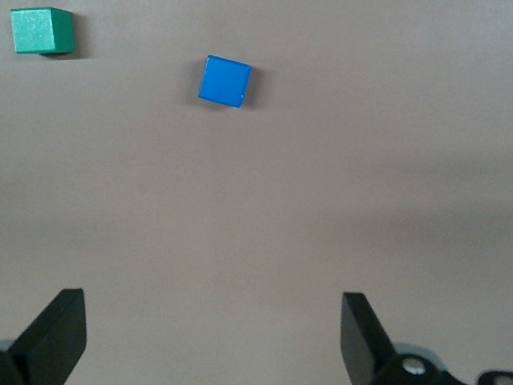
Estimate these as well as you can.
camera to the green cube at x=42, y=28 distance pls roughly 19.4 in
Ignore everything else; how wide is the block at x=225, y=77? roughly 2.0 in
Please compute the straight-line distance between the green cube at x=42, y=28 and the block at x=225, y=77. roughly 8.6 in
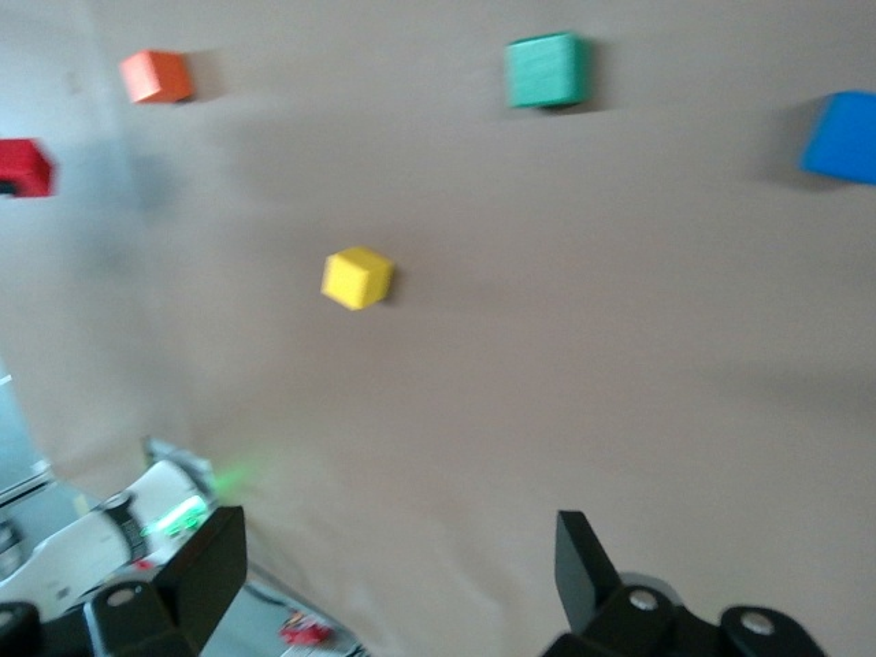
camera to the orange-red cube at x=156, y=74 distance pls roughly 25.3 in
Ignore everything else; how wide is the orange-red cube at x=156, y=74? roughly 3.1 in
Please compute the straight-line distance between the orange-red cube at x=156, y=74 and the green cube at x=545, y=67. roughly 19.7 in
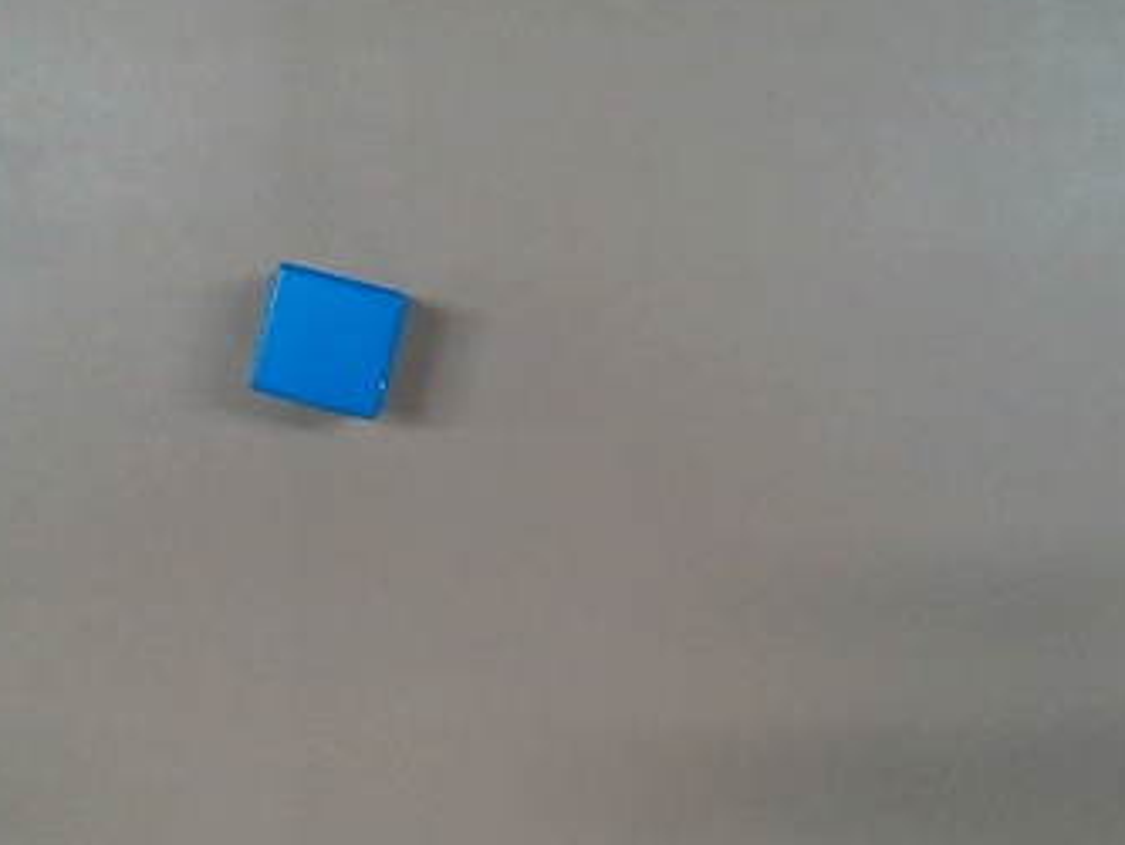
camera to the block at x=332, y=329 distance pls roughly 18.8 in
